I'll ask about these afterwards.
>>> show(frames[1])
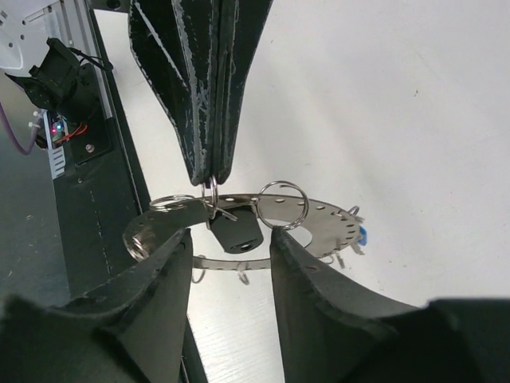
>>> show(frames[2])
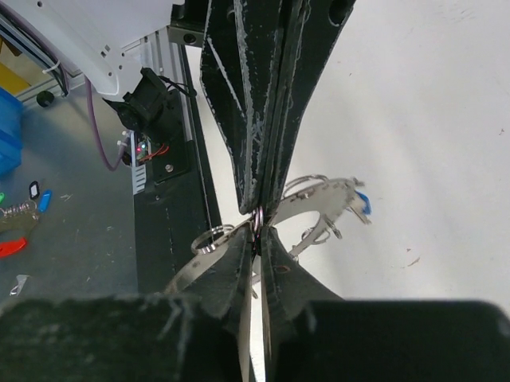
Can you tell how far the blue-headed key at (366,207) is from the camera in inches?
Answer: about 18.3 inches
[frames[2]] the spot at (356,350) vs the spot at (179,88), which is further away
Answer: the spot at (179,88)
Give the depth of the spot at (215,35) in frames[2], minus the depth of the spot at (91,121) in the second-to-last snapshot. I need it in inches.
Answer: -16.5 inches
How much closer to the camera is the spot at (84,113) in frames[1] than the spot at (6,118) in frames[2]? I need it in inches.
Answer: 8.5 inches
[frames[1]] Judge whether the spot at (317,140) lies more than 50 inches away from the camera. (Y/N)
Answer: N
